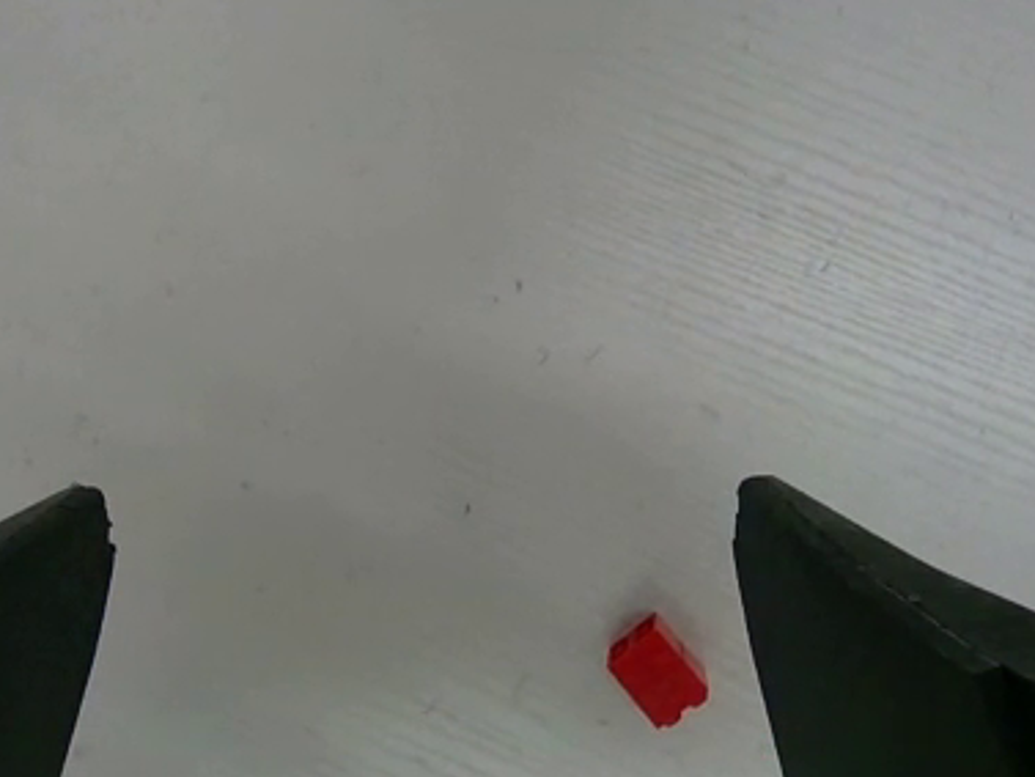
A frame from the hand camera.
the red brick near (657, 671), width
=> 2.4 cm.
